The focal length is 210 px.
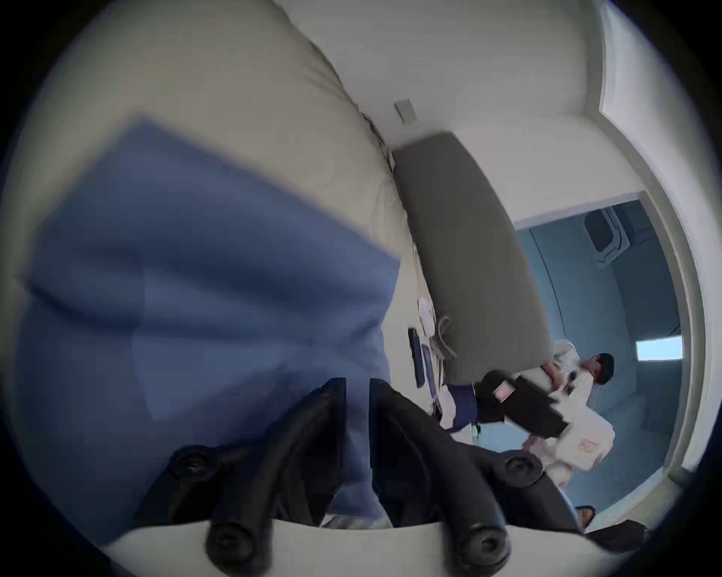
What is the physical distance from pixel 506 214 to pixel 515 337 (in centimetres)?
57.9

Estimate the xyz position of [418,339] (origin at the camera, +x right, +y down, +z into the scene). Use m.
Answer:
(0.142, 0.125, 0.514)

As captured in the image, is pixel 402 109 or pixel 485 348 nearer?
pixel 485 348

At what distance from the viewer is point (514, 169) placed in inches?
35.98

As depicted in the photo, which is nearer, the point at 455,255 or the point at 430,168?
the point at 455,255

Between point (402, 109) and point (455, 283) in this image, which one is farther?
point (402, 109)

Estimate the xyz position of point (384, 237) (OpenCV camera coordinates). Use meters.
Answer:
(0.056, -0.124, 0.503)

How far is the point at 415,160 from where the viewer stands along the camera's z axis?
45.83 inches

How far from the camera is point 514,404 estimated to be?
0.597 feet

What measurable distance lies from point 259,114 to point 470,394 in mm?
1017

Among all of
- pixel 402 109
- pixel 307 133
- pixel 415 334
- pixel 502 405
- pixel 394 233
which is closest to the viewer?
pixel 502 405

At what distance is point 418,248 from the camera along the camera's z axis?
990mm

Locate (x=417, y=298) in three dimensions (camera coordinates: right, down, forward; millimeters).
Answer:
(178, 30, 666)

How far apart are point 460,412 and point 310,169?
93.9cm

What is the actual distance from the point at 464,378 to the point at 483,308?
0.29 metres

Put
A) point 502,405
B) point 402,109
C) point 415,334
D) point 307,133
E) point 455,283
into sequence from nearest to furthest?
point 502,405
point 307,133
point 415,334
point 455,283
point 402,109

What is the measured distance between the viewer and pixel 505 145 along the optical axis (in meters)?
0.97

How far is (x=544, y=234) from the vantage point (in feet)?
11.98

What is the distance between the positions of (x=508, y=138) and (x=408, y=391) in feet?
5.33

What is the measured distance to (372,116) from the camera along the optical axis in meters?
1.04

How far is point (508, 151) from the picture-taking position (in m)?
0.95

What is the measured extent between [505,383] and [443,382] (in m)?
0.65

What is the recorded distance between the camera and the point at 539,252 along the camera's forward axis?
142.04 inches
